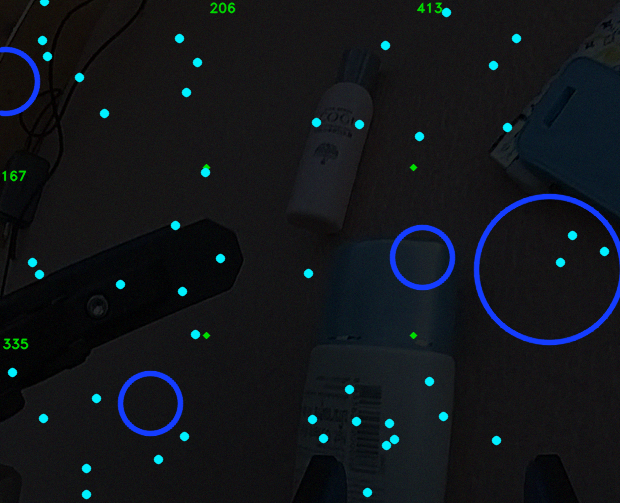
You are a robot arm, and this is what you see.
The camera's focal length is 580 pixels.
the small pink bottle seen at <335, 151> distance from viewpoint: 20 centimeters
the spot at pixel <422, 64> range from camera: 20 centimeters
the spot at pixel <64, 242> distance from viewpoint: 42 centimeters
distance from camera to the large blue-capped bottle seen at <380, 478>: 13 centimeters
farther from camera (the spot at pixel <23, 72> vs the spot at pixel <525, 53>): the spot at pixel <23, 72>
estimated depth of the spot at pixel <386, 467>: 13 centimeters
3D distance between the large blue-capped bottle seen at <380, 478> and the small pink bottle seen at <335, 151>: 11 centimeters
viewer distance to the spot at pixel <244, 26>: 32 centimeters
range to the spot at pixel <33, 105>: 59 centimeters
